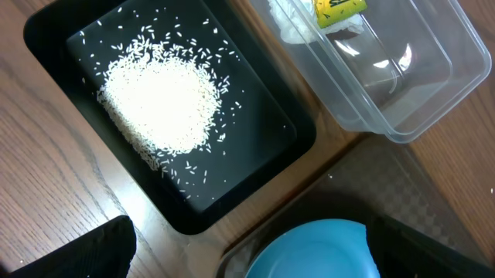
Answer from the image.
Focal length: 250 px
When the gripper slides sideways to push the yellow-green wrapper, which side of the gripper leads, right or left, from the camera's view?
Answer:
right
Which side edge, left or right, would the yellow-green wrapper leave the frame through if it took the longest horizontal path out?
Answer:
left
